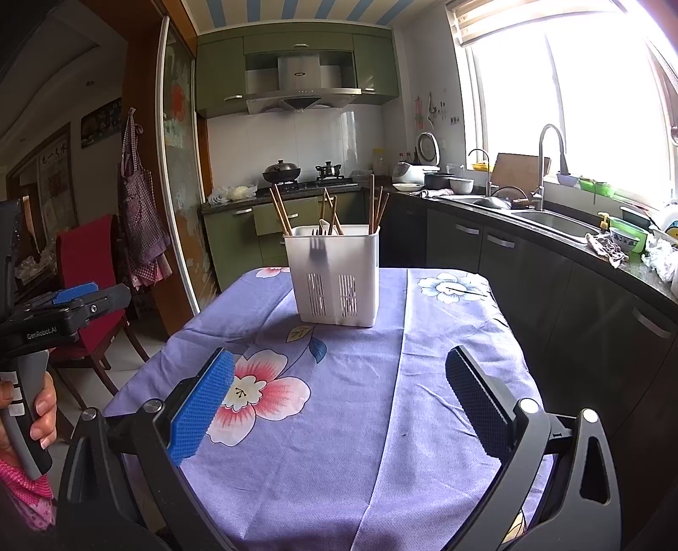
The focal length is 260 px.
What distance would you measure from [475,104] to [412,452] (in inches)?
79.60

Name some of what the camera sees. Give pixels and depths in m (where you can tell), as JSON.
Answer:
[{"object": "sink", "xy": [546, 221], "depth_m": 0.891}, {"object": "red chair", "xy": [90, 271]}, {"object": "tablecloth", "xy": [381, 402], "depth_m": 0.286}]

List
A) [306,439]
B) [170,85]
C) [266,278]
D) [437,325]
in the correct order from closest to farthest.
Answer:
[306,439]
[437,325]
[266,278]
[170,85]

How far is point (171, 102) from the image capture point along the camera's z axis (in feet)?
3.671

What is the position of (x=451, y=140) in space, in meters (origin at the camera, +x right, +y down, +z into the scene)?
(0.839, -1.016, 1.585)

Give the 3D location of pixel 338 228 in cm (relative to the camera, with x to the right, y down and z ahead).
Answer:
(0.2, -8.3, 41.9)

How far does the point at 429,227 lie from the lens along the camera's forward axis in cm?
123.5

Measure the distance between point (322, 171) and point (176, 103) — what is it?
133.6cm

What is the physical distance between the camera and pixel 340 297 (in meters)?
0.414

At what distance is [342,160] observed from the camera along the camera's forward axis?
2.397 metres

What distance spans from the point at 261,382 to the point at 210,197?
6.663ft

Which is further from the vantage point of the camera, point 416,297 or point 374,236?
point 416,297

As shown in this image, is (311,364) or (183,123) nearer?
(311,364)

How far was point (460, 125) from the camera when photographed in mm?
1448

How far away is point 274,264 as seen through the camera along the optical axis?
6.796ft

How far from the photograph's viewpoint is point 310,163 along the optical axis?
7.631ft

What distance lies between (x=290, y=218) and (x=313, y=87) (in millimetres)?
1204

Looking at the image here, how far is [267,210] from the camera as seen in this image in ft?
5.844
